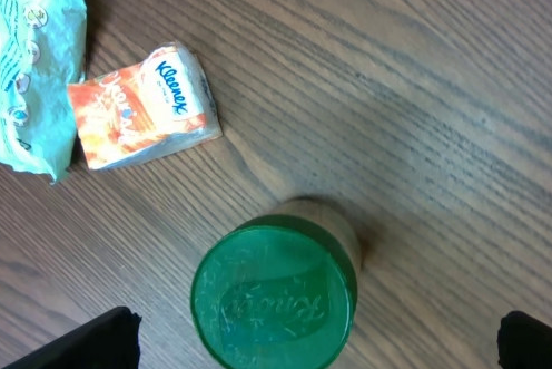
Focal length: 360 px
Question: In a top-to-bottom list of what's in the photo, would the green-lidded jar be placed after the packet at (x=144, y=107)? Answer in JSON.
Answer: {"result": "yes"}

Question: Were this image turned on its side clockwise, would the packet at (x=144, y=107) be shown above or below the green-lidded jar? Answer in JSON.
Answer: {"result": "above"}

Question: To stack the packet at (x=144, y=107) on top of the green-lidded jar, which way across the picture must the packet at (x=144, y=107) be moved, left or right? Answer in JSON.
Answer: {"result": "right"}

